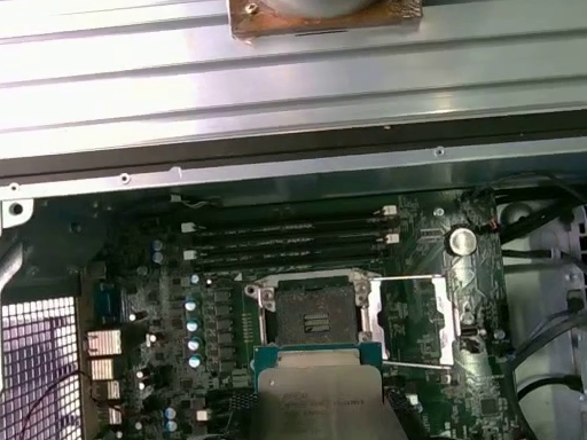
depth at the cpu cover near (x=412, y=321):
34cm
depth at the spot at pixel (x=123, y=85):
39cm
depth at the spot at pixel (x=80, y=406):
30cm
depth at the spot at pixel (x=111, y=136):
38cm
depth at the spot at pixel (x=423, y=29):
38cm
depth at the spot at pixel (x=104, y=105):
38cm
